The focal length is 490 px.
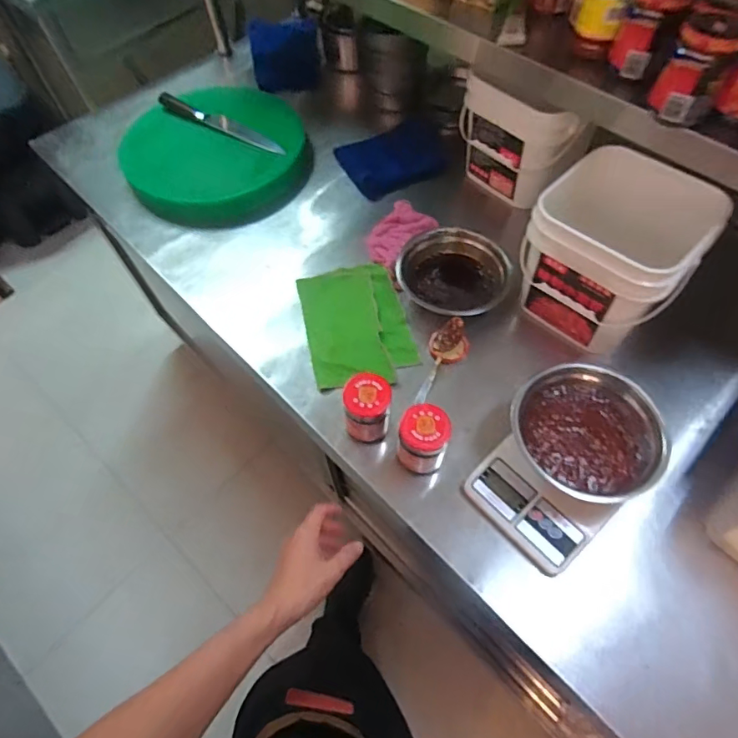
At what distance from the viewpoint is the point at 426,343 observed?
787mm

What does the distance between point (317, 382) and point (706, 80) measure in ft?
1.937

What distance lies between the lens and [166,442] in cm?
153.5

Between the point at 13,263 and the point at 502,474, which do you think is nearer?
the point at 502,474

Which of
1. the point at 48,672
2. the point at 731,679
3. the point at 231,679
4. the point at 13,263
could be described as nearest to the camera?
the point at 231,679

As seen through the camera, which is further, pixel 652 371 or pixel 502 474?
pixel 652 371

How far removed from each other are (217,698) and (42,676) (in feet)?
3.890

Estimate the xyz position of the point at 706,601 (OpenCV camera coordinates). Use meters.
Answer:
(0.394, 0.271, 0.574)

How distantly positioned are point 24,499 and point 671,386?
1.755 m

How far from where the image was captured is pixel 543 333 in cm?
81.2

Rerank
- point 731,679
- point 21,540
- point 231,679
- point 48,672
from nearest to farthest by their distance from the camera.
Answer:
point 231,679, point 731,679, point 48,672, point 21,540

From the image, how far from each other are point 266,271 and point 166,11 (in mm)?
1624

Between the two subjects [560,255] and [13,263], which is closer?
[560,255]

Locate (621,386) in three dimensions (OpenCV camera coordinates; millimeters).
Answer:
(336, 24, 653)

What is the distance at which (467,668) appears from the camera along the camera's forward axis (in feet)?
4.031

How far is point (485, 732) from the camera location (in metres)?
1.164

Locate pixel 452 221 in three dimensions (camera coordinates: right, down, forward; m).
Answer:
(0.170, -0.299, 0.998)

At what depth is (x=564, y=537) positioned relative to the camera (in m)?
0.608

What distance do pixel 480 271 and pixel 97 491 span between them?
4.500 ft

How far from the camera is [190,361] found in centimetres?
151.6

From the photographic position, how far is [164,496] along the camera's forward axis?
150.0 centimetres

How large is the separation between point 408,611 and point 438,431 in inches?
35.27

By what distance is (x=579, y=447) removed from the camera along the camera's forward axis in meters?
0.618
